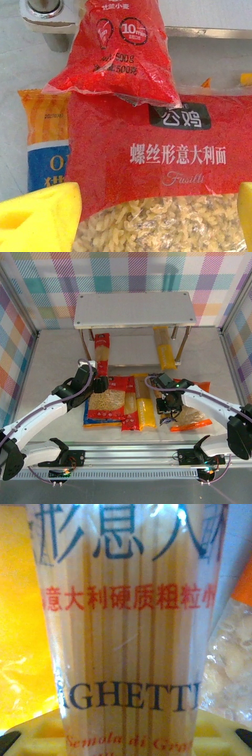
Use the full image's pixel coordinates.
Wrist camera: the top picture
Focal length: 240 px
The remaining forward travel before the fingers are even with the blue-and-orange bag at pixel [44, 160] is 0.09 metres.
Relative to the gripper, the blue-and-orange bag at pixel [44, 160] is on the left.
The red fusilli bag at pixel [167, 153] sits 0.07 metres from the gripper's fingertips.
